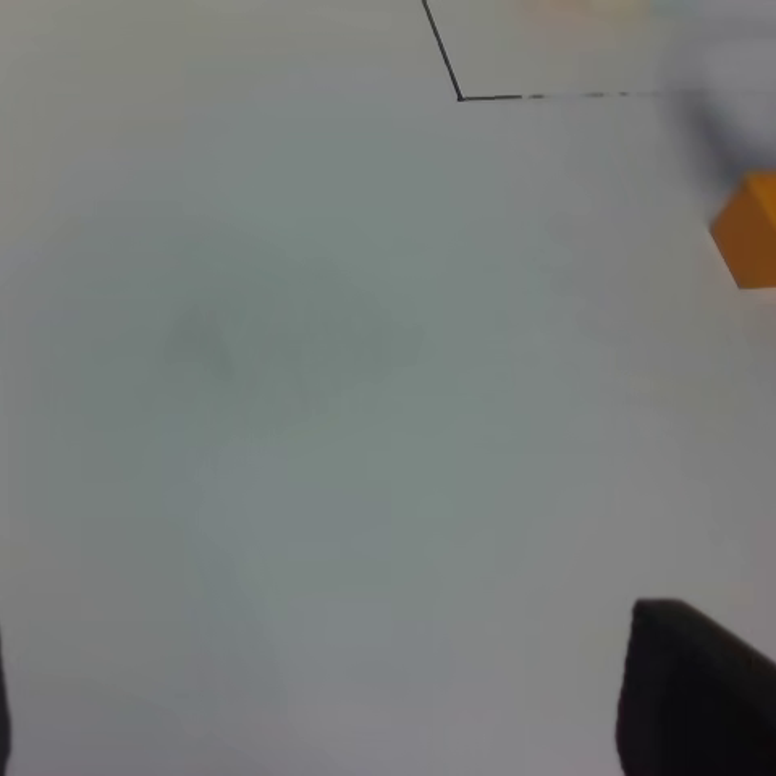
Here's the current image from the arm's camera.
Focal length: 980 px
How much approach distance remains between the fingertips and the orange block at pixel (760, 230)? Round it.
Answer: 0.32 m
